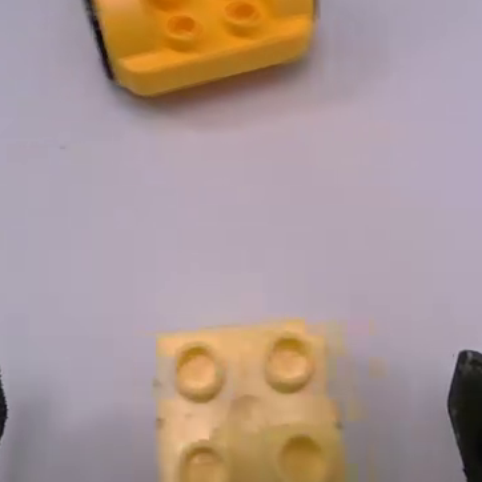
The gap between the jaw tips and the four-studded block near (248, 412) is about 0.007 metres.
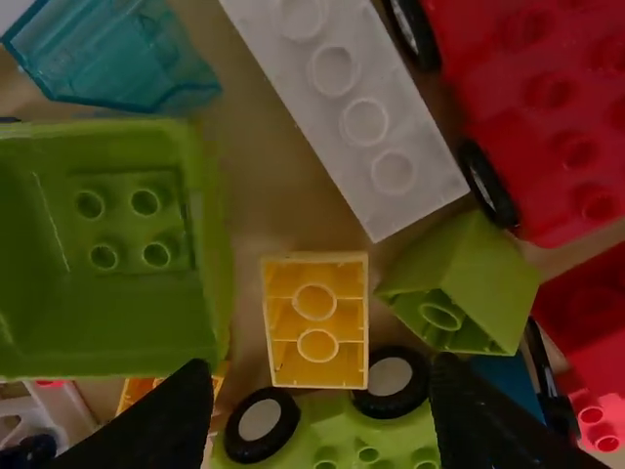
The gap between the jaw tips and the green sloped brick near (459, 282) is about 0.046 metres.
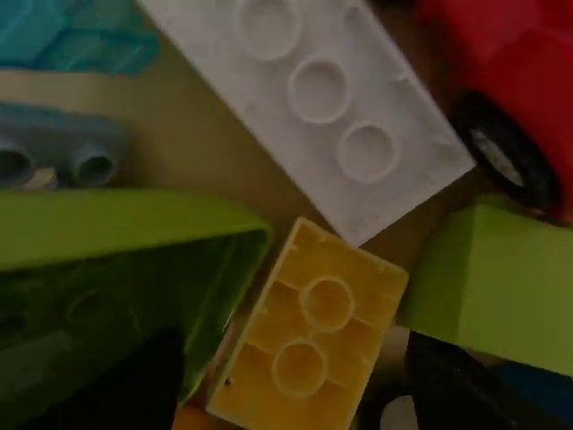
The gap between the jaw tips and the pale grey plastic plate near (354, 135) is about 0.057 metres.
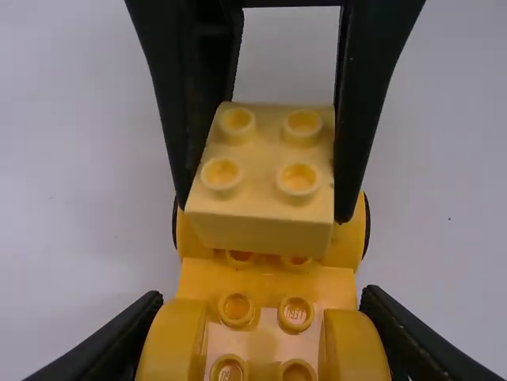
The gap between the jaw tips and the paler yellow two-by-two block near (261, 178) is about 0.044 metres.
